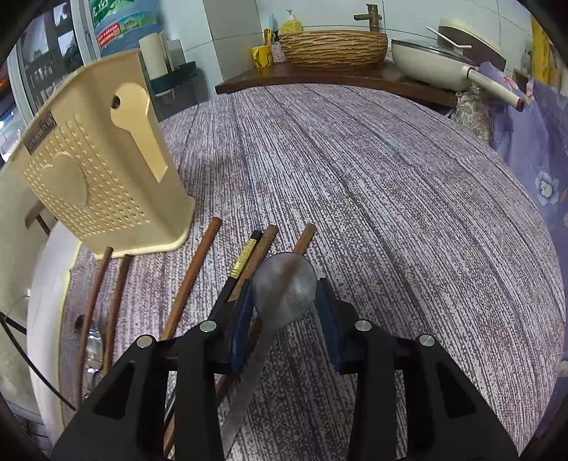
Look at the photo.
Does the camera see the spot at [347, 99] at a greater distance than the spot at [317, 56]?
no

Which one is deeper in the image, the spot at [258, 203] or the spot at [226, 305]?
the spot at [258, 203]

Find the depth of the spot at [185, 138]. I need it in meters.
0.314 metres

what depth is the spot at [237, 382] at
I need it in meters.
0.099 metres

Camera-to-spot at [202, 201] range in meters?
0.200 metres

